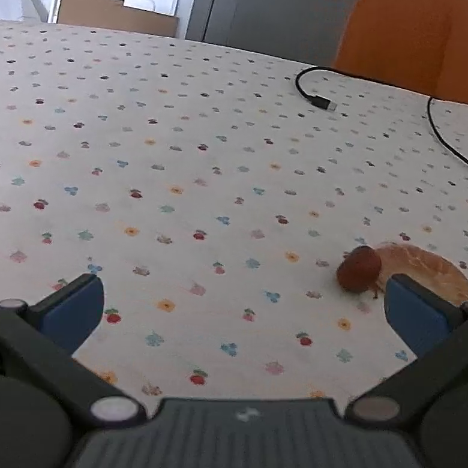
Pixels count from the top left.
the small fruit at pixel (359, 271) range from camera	23.2cm
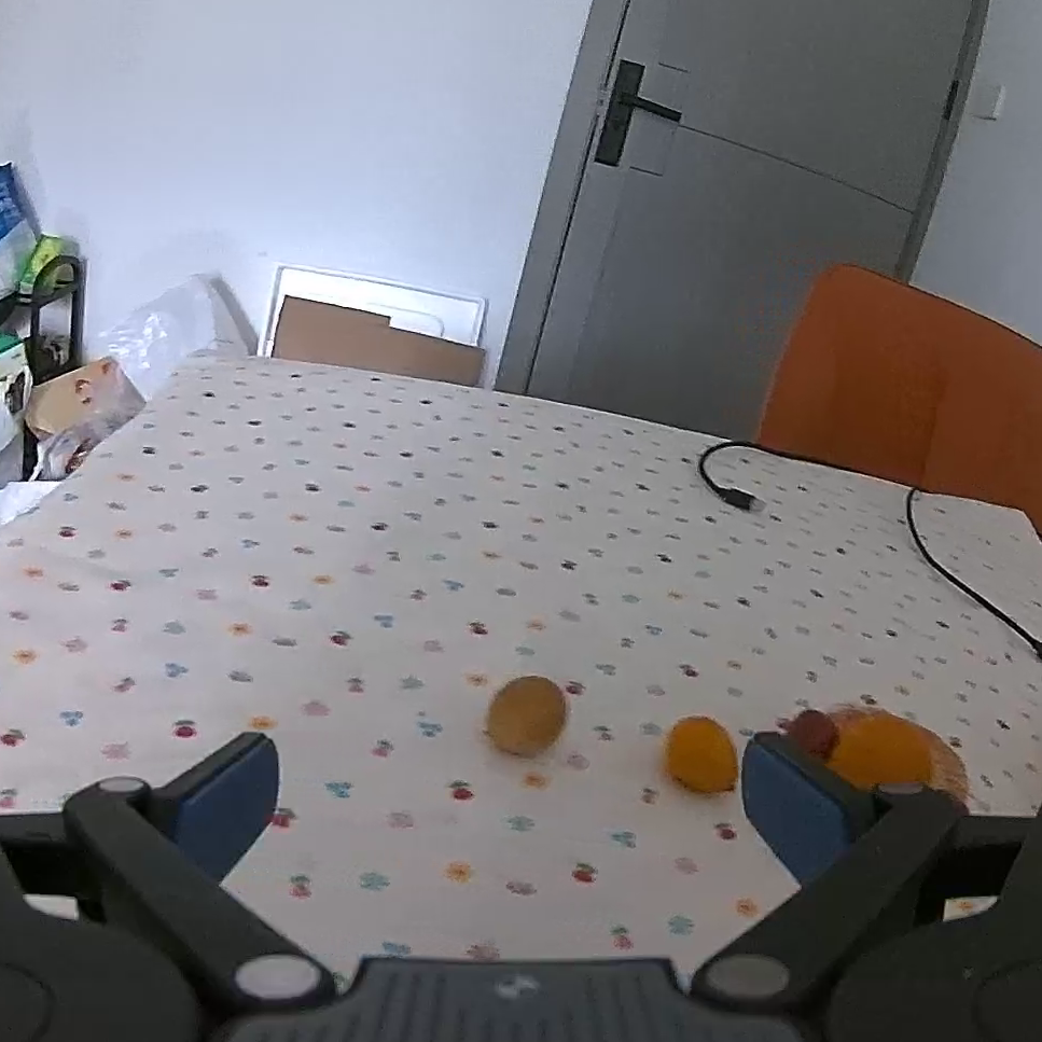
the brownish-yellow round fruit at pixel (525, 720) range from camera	26.3cm
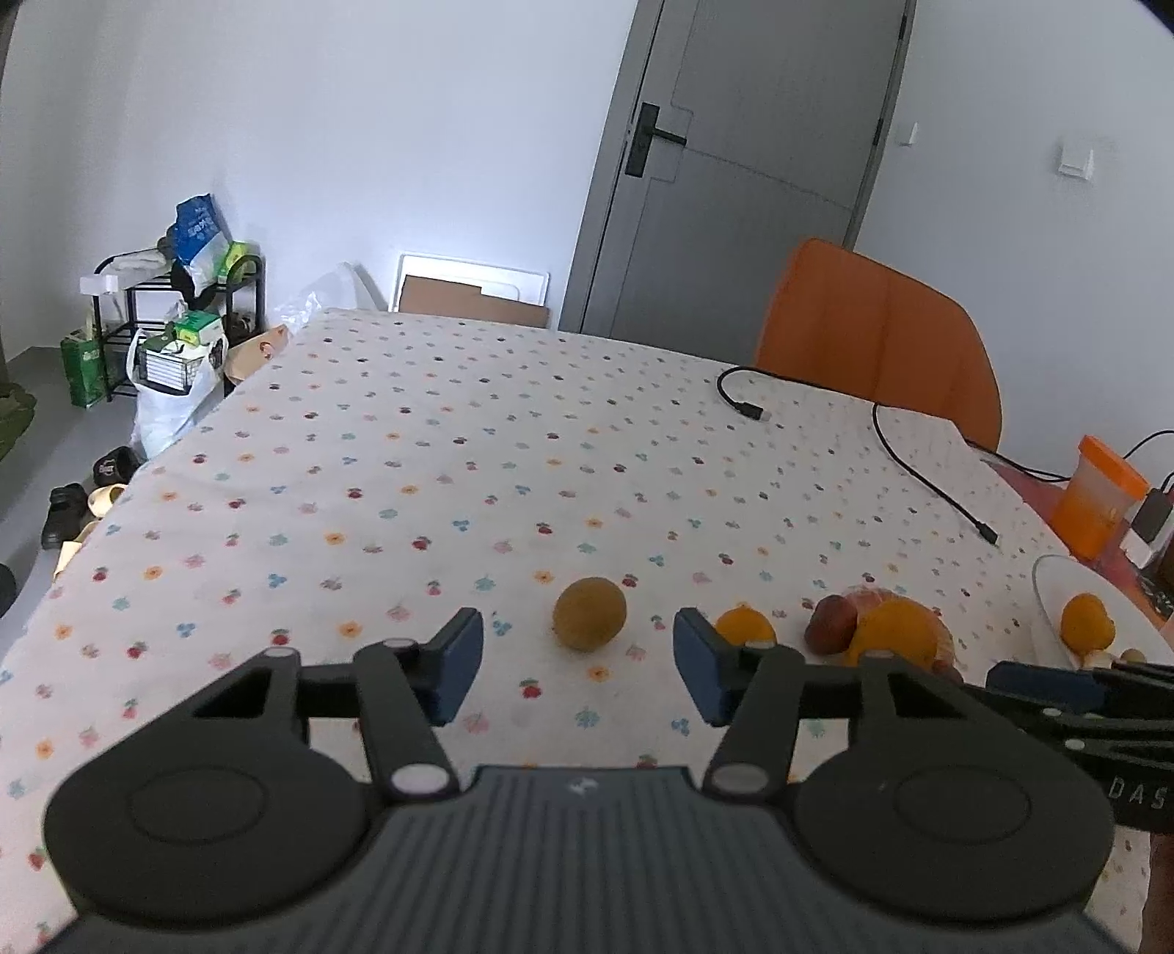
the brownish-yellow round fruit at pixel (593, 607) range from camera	19.4cm
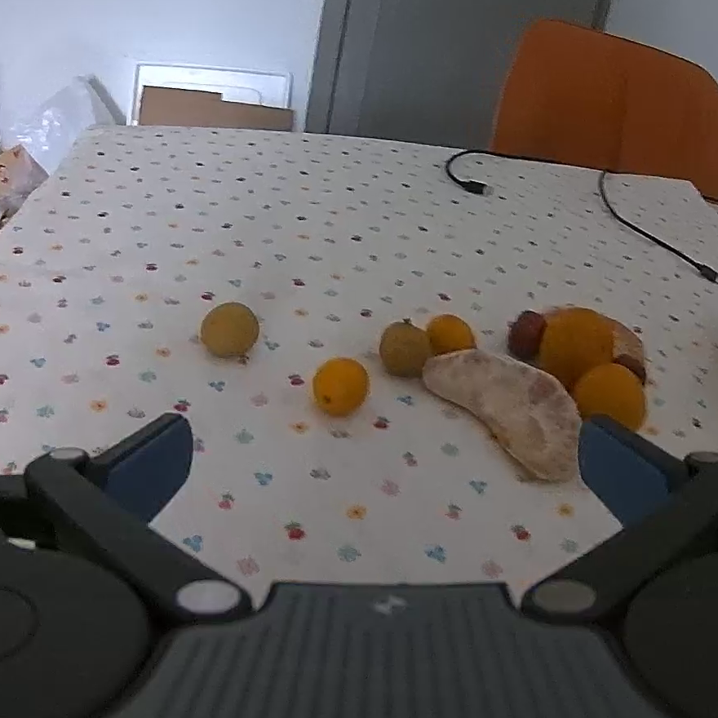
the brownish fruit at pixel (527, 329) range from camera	33.5cm
